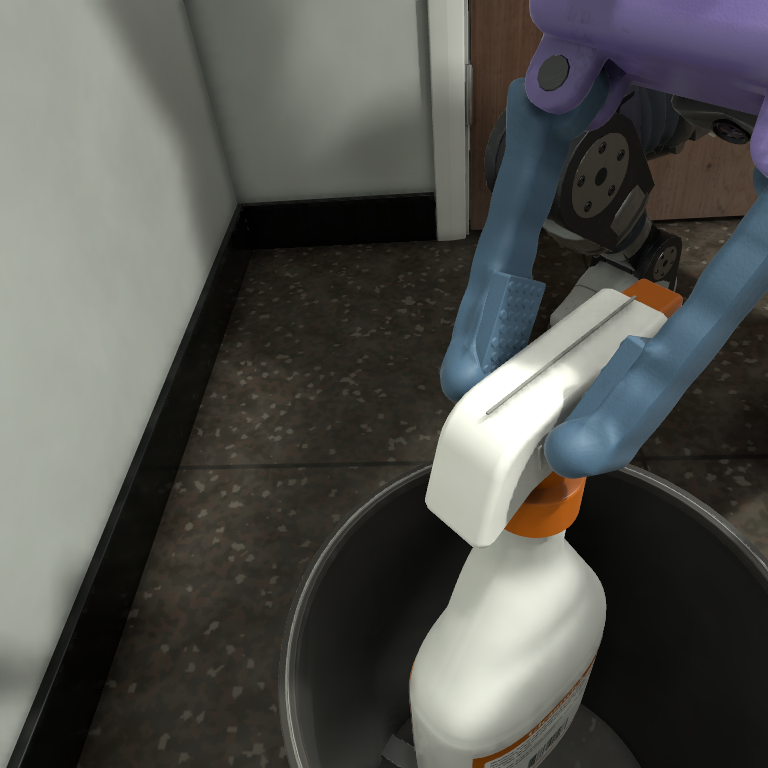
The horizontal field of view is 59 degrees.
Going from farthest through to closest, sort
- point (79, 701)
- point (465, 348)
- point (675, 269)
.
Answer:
1. point (675, 269)
2. point (79, 701)
3. point (465, 348)

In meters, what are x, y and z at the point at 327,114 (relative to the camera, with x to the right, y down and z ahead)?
(-0.090, -0.430, 1.073)

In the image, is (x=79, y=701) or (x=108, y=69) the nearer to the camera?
(x=79, y=701)

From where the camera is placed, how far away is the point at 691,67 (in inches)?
6.09

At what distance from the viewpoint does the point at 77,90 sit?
26.76 inches

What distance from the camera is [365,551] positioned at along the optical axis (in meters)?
0.398

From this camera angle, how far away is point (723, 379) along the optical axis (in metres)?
0.899

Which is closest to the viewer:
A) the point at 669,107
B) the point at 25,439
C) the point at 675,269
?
the point at 25,439

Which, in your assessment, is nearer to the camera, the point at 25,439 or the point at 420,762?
the point at 420,762

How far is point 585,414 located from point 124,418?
0.675 meters

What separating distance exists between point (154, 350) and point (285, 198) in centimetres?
45.8

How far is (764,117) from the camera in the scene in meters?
0.147

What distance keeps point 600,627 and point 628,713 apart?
0.299 m

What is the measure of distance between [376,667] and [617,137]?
21.92 inches

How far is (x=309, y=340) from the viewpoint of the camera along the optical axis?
3.405ft

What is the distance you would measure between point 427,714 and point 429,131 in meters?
0.972

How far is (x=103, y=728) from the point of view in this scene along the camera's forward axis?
644mm

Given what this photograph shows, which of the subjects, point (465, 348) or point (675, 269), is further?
point (675, 269)

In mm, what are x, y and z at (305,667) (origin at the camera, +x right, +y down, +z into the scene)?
(-40, 145, 344)

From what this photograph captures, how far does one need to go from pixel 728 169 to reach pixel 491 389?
1.120m

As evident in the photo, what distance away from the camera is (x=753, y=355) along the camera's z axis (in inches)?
36.47

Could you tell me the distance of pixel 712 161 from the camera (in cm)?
109.7

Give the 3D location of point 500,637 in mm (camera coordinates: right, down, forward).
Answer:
(44, 95, 252)
